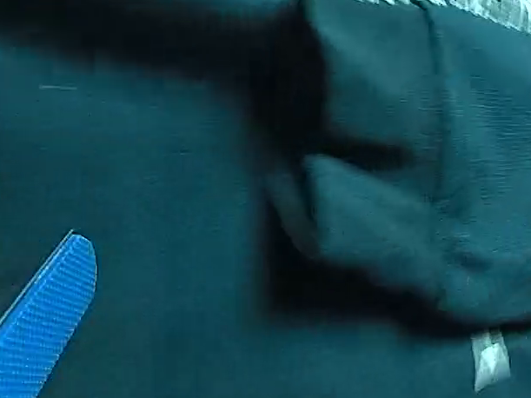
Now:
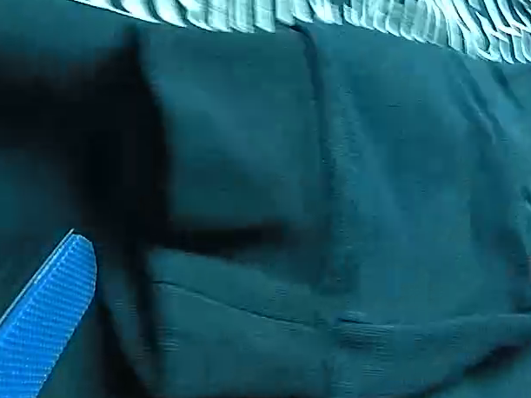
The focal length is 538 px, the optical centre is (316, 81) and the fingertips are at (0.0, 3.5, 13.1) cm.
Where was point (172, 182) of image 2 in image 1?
[328, 102]
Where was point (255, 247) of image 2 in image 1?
[385, 167]
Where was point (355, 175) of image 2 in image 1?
[463, 123]
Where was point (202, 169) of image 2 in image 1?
[351, 95]
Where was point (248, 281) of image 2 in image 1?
[380, 189]
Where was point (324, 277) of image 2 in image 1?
[438, 199]
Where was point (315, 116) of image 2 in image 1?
[432, 72]
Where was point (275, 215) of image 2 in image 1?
[403, 140]
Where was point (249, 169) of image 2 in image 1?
[384, 101]
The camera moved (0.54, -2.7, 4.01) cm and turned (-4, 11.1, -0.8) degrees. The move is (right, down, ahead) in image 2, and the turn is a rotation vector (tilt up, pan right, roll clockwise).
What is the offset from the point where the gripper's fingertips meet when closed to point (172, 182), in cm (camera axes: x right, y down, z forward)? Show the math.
Same point in image 1: (328, 102)
Lens distortion: small
With the camera's turn undone = (328, 102) rotated by (4, -11.1, 0.8) degrees = (223, 64)
Parallax in y = 64 - 182 = -118 px
Pixels from centre = 64 - 81 = -17 px
Depth = (focal length · move down - pixels from centre · move ahead) / parallax = (538 · (-2.7) - (-17) · 4.01) / (-118) = (-1452.6 - (-68.17)) / (-118) = -1384.43 / (-118) = 11.7 cm
Right of the camera ≈ -3.3 cm
Down from the camera ≈ 2.3 cm
From the fingertips = (right, down, depth) - fingertips = (-3.3, 2.3, 11.7) - (0.0, 3.5, 13.1) = (-3.3, -1.2, -1.4) cm
Between the fingers? maybe
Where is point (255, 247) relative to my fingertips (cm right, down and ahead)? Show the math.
Same point in image 1: (385, 167)
Lens distortion: small
With the camera's turn undone = (385, 167) rotated by (4, -11.1, 0.8) degrees = (279, 129)
Parallax in y = 129 - 247 = -118 px
Pixels from centre = 129 - 81 = 48 px
Depth = (focal length · move down - pixels from centre · move ahead) / parallax = (538 · (-2.7) - 48 · 4.01) / (-118) = (-1452.6 - 192.48) / (-118) = -1645.08 / (-118) = 13.9 cm
Right of the camera ≈ -1.6 cm
Down from the camera ≈ 4.5 cm
From the fingertips = (right, down, depth) - fingertips = (-1.6, 4.5, 13.9) - (0.0, 3.5, 13.1) = (-1.6, 1.0, 0.8) cm
Between the fingers? maybe
